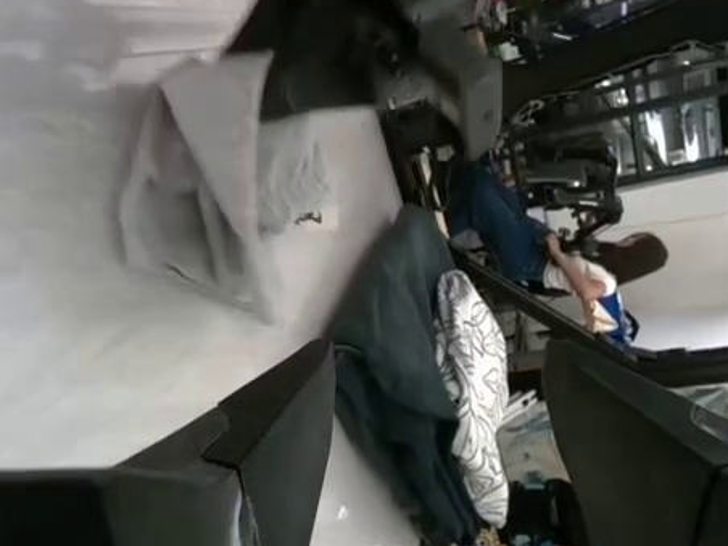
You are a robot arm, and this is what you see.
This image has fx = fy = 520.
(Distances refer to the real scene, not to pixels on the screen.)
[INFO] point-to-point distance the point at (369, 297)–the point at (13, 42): 27.6 cm.
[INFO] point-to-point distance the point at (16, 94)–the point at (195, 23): 15.0 cm.
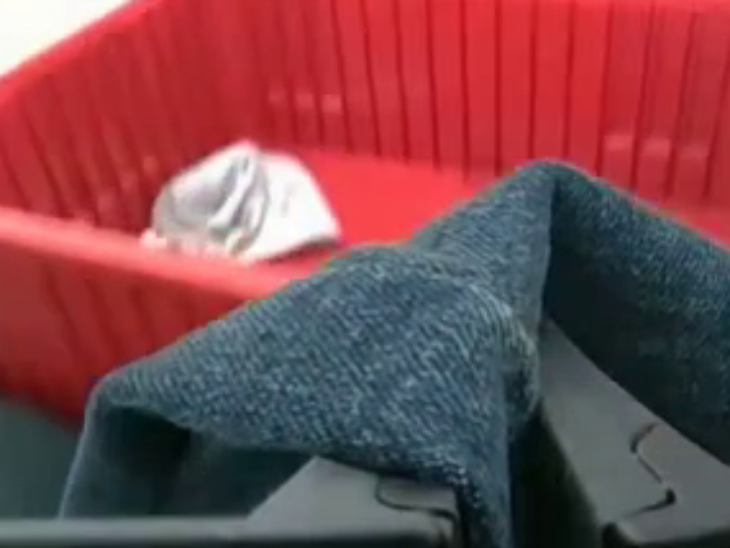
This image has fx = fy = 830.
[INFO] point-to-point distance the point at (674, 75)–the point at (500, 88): 15.2 cm.
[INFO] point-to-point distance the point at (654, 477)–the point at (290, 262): 67.2 cm.
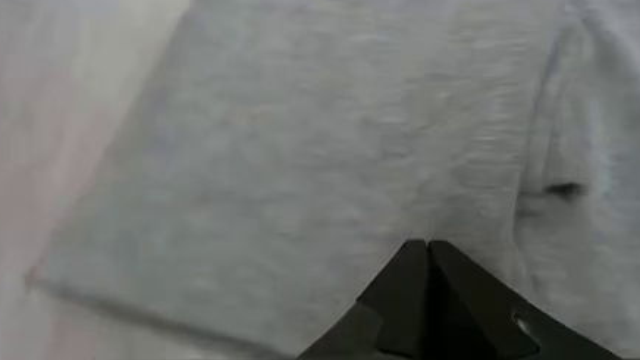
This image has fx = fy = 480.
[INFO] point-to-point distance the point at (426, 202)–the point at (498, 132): 2.8 cm.
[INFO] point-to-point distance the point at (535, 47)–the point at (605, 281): 6.9 cm.
